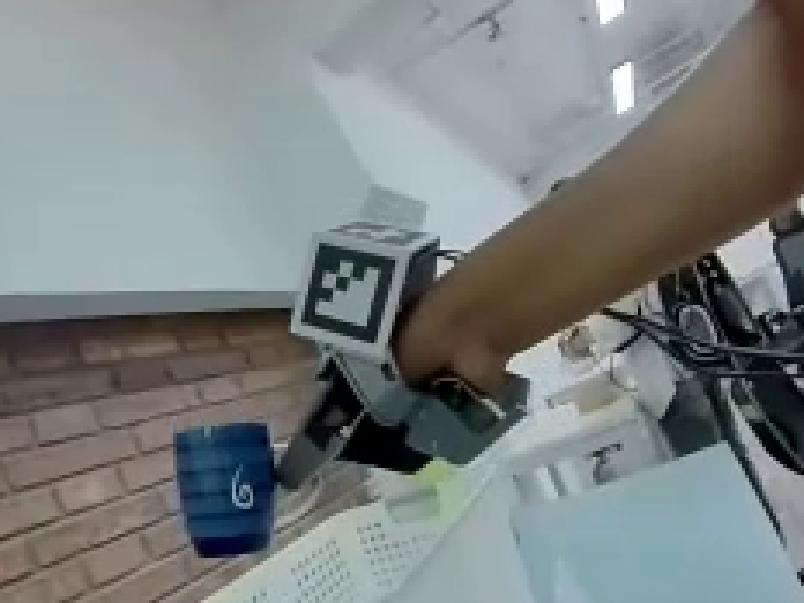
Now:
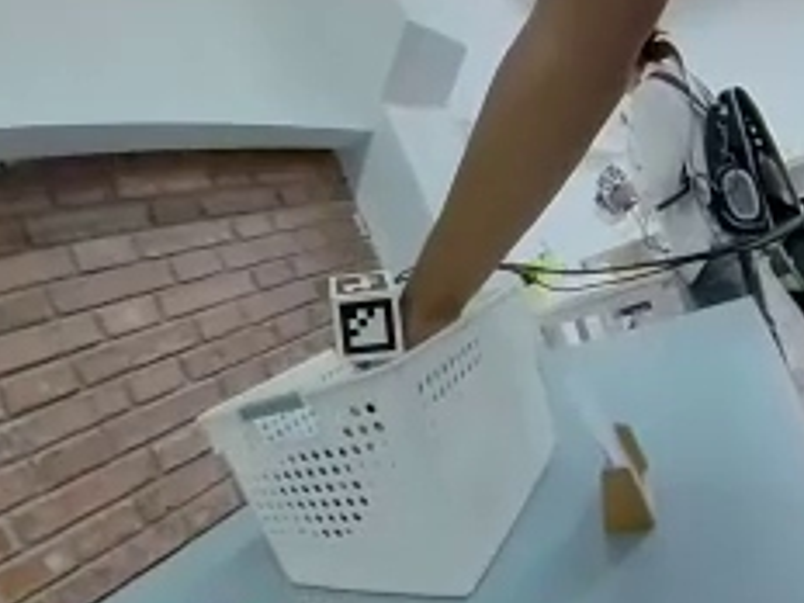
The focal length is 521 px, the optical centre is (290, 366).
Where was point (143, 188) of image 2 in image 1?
[108, 354]
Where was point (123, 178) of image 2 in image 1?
[87, 343]
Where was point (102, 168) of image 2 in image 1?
[66, 333]
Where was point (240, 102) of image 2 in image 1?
[209, 268]
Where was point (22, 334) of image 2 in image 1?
out of view
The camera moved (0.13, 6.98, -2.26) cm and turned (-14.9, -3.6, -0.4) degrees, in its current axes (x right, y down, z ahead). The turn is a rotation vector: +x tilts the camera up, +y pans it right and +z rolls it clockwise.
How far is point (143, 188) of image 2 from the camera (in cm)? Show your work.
Same point in image 1: (108, 354)
Lens distortion: too large to triangulate
Estimated depth ≈ 94.2 cm
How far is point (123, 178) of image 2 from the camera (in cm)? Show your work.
Same point in image 1: (87, 343)
Lens distortion: too large to triangulate
Estimated depth ≈ 91.5 cm
